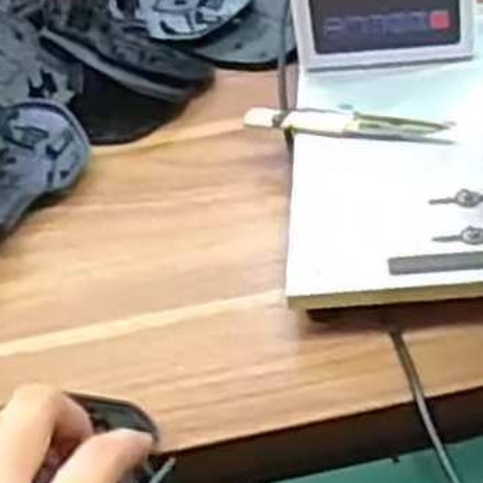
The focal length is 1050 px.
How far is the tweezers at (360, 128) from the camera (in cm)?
59.7
